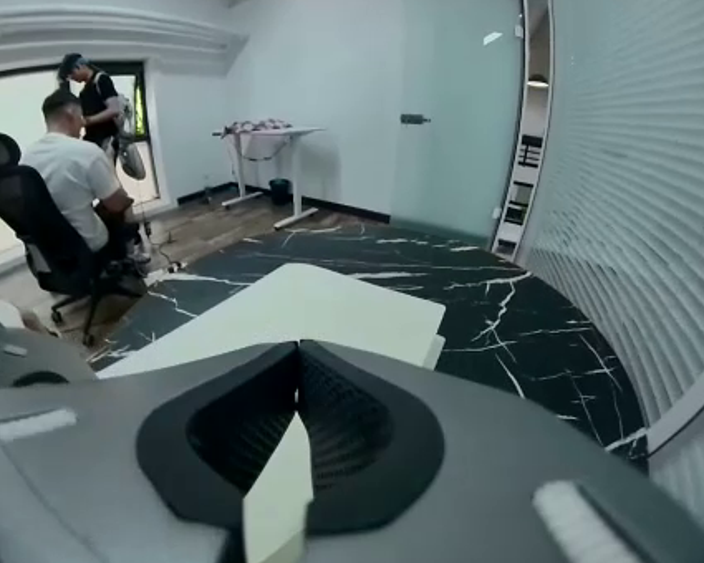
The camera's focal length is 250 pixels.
- the white desk at (264, 133) camera range: 5.2 ft.
- the surface at (96, 209) observed depth: 2.6 ft.
- the surface at (323, 159) distance from viewpoint: 7.2 ft.
- the surface at (502, 24) distance from lens: 3.5 ft.
